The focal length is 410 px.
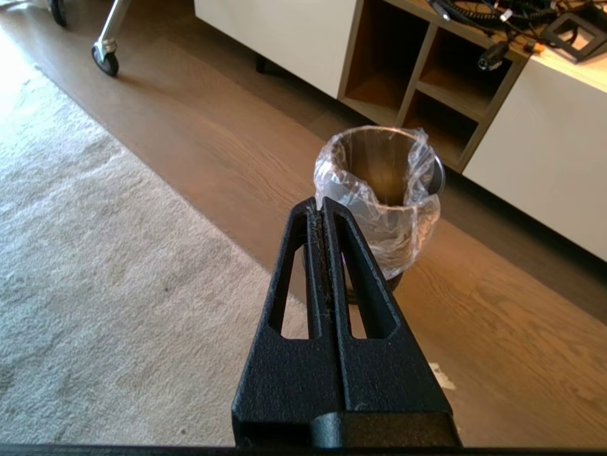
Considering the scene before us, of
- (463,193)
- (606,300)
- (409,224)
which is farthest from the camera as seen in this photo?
(463,193)

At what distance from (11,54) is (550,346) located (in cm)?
174.1

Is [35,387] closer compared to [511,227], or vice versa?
[35,387]

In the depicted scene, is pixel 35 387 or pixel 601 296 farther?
pixel 601 296

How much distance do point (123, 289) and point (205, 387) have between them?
0.277 m

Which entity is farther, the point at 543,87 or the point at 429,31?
the point at 429,31

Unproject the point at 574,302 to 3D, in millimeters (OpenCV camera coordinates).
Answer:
(604, 166, 944)

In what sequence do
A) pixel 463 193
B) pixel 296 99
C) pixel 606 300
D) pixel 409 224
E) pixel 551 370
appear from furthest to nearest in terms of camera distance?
1. pixel 296 99
2. pixel 463 193
3. pixel 606 300
4. pixel 551 370
5. pixel 409 224

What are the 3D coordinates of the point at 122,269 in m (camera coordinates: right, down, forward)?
(-0.396, 0.090, 0.879)

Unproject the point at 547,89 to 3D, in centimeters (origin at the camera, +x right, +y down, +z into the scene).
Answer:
(43.5, -24.7, 75.9)

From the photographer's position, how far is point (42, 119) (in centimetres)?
114.2

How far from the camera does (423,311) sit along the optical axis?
2.941 feet

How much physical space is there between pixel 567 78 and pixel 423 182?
30.5cm

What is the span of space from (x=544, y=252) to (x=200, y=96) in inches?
41.16

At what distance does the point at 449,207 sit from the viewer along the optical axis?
1079mm

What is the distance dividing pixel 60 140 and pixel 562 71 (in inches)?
45.97

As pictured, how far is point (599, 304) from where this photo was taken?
94.7 cm

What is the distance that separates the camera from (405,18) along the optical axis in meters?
1.083

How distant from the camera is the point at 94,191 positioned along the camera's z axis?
1.001 meters

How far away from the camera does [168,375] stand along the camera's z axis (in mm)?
758

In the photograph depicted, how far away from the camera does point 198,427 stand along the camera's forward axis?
711mm

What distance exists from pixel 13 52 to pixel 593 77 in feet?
5.262

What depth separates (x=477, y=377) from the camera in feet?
2.698
